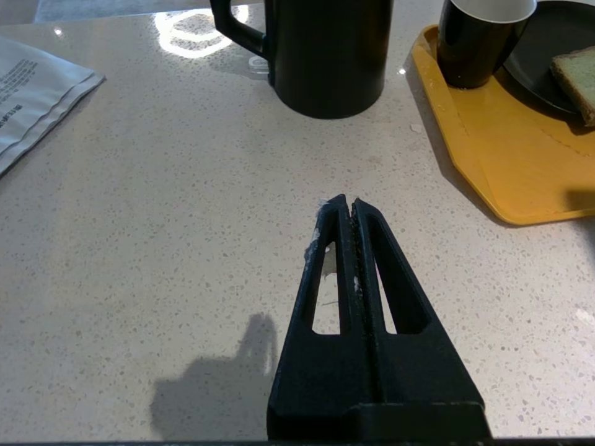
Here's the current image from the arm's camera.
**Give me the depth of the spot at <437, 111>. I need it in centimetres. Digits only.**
43.0

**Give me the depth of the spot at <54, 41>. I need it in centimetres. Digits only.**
53.5

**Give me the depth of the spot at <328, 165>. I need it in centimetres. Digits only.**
43.0

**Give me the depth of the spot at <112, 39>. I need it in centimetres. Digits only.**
53.6

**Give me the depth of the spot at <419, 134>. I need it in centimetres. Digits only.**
45.0

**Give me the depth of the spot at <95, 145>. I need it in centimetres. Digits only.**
44.7

